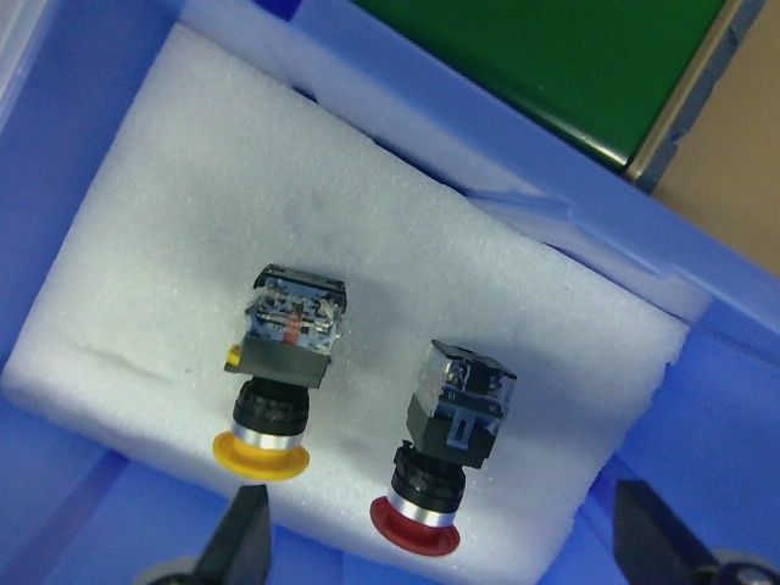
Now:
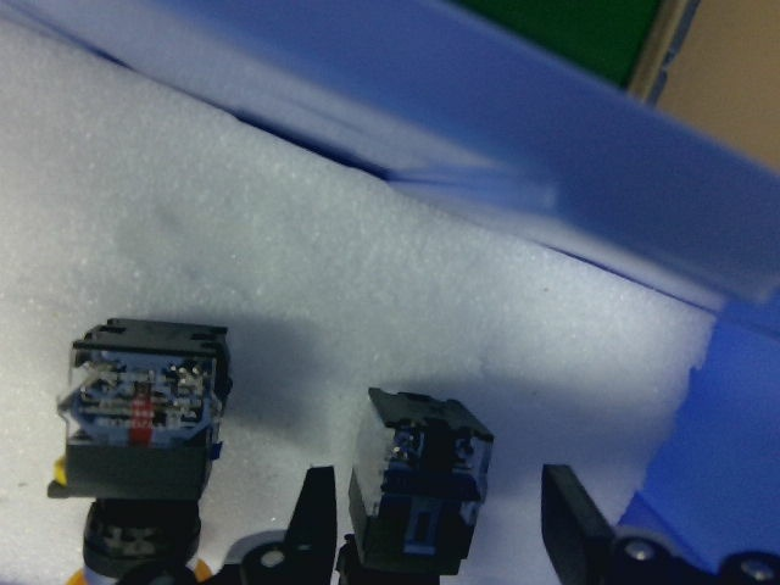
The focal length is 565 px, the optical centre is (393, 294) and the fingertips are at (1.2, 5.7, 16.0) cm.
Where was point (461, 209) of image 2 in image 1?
[513, 222]
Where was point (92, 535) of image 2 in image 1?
[244, 402]
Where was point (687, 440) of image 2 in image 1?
[660, 417]
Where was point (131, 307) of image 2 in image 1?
[283, 258]
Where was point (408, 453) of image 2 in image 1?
[457, 378]
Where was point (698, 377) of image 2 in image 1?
[672, 370]
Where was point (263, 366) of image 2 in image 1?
[362, 313]
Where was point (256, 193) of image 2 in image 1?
[378, 193]
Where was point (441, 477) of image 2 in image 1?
[478, 398]
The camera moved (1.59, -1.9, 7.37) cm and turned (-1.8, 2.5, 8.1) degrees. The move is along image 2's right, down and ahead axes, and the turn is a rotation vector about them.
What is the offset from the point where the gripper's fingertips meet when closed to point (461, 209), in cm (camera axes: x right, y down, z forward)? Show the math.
Same point in image 1: (513, 222)
Lens distortion: small
With the camera's turn undone = (513, 222) rotated by (1.8, -2.5, -8.1) degrees = (476, 190)
Disparity in y = 190 - 209 = -19 px
Pixels from centre = 190 - 294 = -104 px
Depth = (focal length · move down - pixels from centre · move ahead) / disparity = (565 · (-1.9) - (-104) · 7.37) / (-19) = (-1073.5 - (-766.48)) / (-19) = -307.02 / (-19) = 16.2 cm
Right of the camera = (x - centre x) · depth / focal length = (461 - 393) · 16.2 / 565 = 1.9 cm
Down from the camera = (y - centre y) · depth / focal length = (209 - 294) · 16.2 / 565 = -2.4 cm
Offset = (right, down, depth) - fingertips = (1.9, -2.4, 16.2) - (1.2, 5.7, 16.0) = (0.7, -8.1, 0.2) cm
Would the fingertips close on that exact spot? no
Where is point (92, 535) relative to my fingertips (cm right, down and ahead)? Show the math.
Same point in image 1: (244, 402)
Lens distortion: small
With the camera's turn undone = (244, 402) rotated by (1.8, -2.5, -8.1) degrees = (234, 407)
Disparity in x = 234 - 92 = 142 px
Pixels from centre = 234 - 393 = -159 px
Depth = (focal length · move right - pixels from centre · move ahead) / disparity = (565 · 1.59 - (-159) · 7.37) / 142 = (898.35 - (-1171.83)) / 142 = 2070.18 / 142 = 14.6 cm
Right of the camera = (x - centre x) · depth / focal length = (92 - 393) · 14.6 / 565 = -7.8 cm
Down from the camera = (y - centre y) · depth / focal length = (535 - 294) · 14.6 / 565 = 6.2 cm
Offset = (right, down, depth) - fingertips = (-7.8, 6.2, 14.6) - (1.2, 5.7, 16.0) = (-9.0, 0.5, -1.4) cm
Would the fingertips close on that exact spot? no
